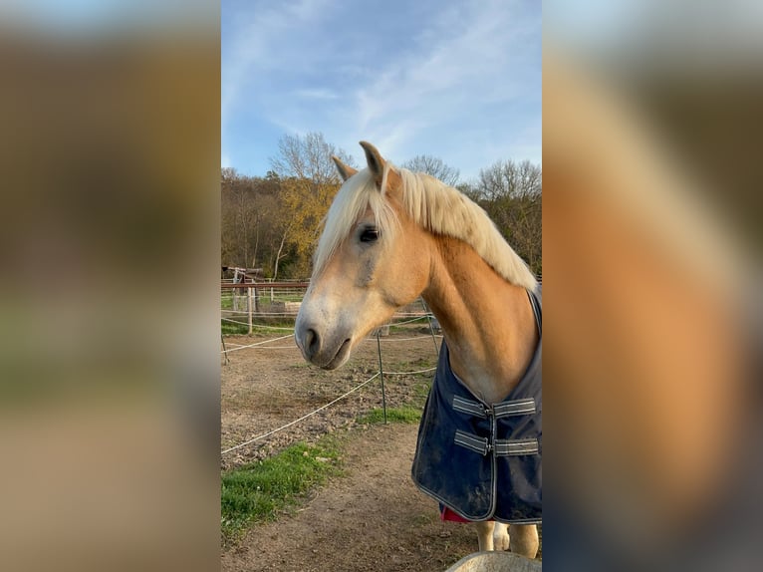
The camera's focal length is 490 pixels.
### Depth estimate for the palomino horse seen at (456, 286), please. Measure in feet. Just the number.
5.9

